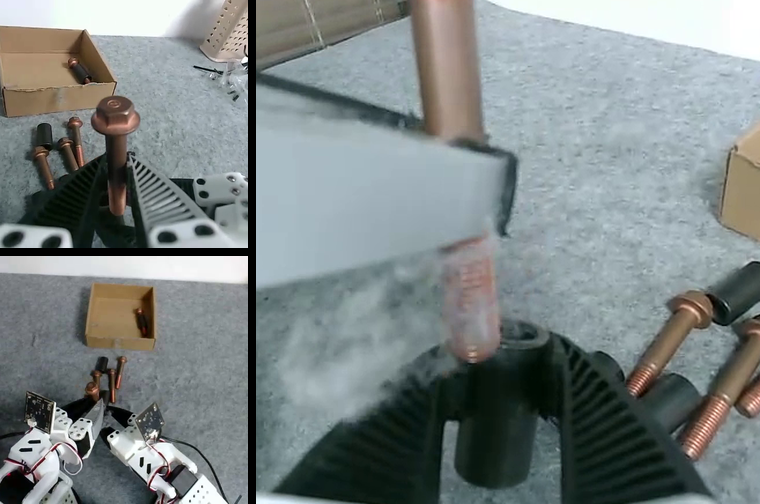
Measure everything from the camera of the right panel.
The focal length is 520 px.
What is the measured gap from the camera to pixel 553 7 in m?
0.600

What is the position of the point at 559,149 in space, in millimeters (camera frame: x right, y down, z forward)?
(38, -76, 386)

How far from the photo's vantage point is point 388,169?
0.225 feet

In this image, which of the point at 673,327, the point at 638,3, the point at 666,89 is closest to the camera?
the point at 673,327

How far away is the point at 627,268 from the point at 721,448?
0.108 m

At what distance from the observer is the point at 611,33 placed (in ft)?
1.798

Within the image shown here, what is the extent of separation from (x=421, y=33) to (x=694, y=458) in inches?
7.20

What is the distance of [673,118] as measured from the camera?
39.8cm

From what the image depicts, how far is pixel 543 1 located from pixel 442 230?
60.4 cm

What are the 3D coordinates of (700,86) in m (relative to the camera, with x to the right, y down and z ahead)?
(0.161, -0.139, 0.431)

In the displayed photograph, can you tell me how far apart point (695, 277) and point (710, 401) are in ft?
0.262

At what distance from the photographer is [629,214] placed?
318 mm

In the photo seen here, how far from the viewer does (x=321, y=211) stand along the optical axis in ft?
0.212

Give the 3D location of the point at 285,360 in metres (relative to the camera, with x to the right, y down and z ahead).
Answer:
(-0.113, 0.055, 0.272)

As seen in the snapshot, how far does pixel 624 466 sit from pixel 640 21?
529 mm

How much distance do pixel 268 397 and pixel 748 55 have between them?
1.510ft

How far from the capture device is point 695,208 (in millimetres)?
313

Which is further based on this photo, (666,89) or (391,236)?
(666,89)

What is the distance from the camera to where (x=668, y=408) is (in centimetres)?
20.3

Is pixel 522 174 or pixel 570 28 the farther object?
pixel 570 28

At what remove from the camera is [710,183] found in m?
0.329

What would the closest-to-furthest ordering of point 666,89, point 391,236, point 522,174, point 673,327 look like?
1. point 391,236
2. point 673,327
3. point 522,174
4. point 666,89

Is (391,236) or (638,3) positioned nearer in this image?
(391,236)
